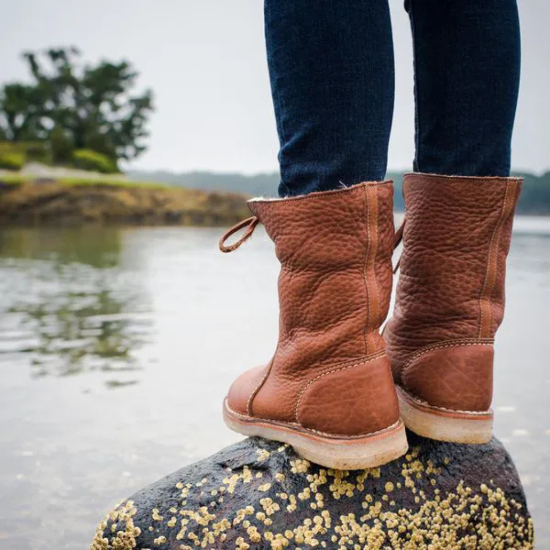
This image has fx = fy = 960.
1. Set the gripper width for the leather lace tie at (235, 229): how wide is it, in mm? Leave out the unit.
20
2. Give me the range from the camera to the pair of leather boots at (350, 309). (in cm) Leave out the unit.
97.1
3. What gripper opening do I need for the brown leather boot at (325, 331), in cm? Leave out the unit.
10.1
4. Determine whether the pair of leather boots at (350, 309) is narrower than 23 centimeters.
No
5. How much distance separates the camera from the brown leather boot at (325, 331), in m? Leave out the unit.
0.985
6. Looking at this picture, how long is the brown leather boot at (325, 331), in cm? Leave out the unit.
27.7
